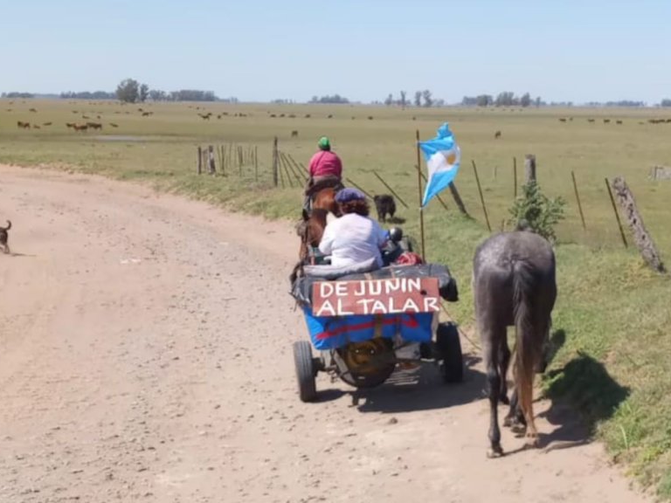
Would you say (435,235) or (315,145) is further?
(315,145)

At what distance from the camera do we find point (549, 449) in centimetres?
732

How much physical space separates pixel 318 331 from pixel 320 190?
179 inches

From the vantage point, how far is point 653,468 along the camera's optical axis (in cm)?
641

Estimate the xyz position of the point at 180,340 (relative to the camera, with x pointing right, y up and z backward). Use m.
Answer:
(-1.99, -1.14, -12.23)

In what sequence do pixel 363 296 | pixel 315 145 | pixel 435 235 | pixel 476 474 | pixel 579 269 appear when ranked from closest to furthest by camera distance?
pixel 476 474 → pixel 363 296 → pixel 579 269 → pixel 435 235 → pixel 315 145

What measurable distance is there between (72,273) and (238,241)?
4281mm

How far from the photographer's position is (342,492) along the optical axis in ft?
23.3

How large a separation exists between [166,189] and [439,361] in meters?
20.8

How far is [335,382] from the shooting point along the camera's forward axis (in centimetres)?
1009

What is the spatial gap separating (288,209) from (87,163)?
16440 millimetres

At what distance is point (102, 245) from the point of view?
65.9 feet

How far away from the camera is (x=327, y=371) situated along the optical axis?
945cm

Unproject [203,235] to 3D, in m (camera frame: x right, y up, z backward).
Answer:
(-2.95, 0.36, -21.30)

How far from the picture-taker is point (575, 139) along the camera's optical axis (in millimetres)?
70234

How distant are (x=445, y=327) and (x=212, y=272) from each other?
8160mm

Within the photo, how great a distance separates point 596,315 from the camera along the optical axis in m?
9.83

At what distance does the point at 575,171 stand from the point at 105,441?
34163mm

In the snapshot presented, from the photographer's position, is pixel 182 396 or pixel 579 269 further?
pixel 579 269

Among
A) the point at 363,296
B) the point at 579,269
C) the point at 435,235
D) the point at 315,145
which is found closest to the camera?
the point at 363,296

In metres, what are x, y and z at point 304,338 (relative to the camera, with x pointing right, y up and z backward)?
(-0.39, -1.10, -12.08)

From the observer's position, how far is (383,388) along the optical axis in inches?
378

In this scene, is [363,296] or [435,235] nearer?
[363,296]
